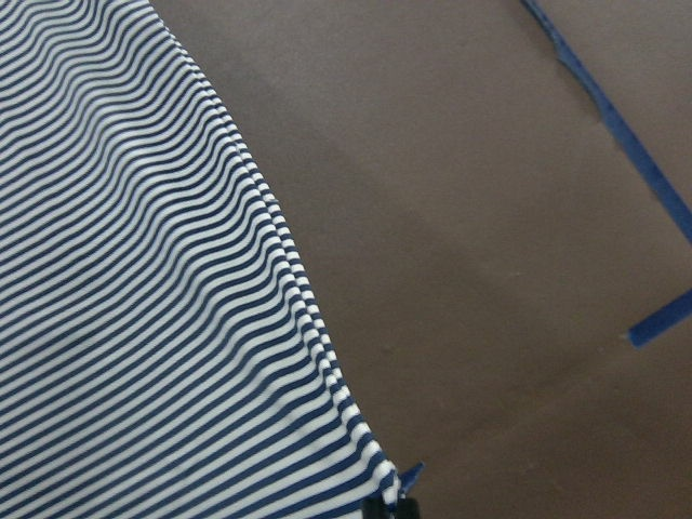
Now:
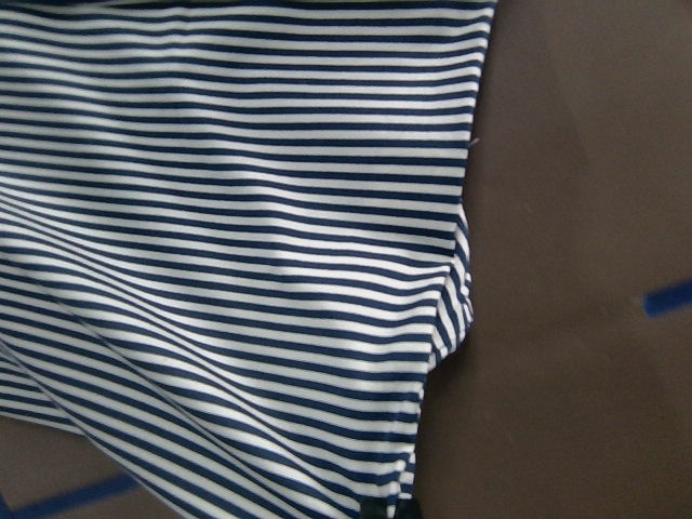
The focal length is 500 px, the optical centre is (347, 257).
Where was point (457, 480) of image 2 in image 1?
out of view
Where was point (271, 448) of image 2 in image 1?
out of view
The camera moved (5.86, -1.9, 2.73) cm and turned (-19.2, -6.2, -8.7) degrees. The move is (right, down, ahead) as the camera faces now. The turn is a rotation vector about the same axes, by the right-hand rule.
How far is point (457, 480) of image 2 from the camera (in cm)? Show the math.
Match in image 1: out of view, so can't triangulate
Depth ≈ 23.4 cm
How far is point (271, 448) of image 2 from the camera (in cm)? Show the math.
Match in image 1: out of view, so can't triangulate
Depth ≈ 19.3 cm
